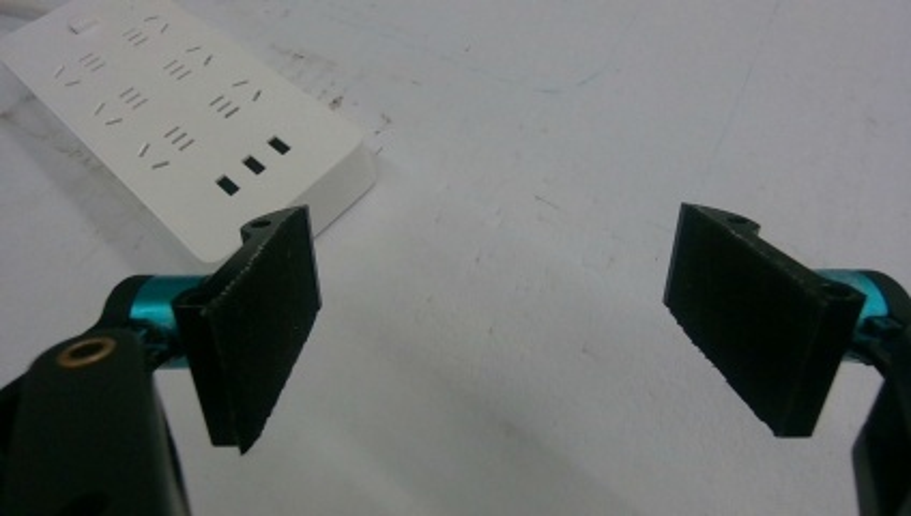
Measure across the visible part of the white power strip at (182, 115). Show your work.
Actual span ≈ 8.6 cm
Endpoints: (120, 178), (246, 52)
Apparent span = sqrt((246 - 120)^2 + (178 - 52)^2) = 178 px
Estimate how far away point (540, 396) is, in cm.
17.7
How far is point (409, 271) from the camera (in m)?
0.205
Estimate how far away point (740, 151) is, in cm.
22.1
